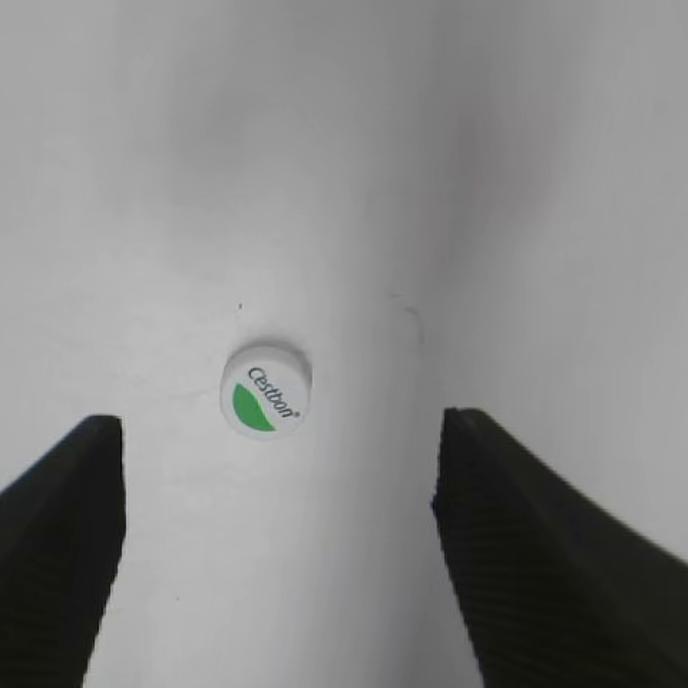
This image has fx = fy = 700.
I'm curious how wide the white cap is. [metres] A rough figure will do. Tell me briefly.
=> 0.03 metres
If I'm looking through this camera, how far away is the white cap in metres? A rough figure will do. Tell me briefly.
=> Maybe 0.23 metres.
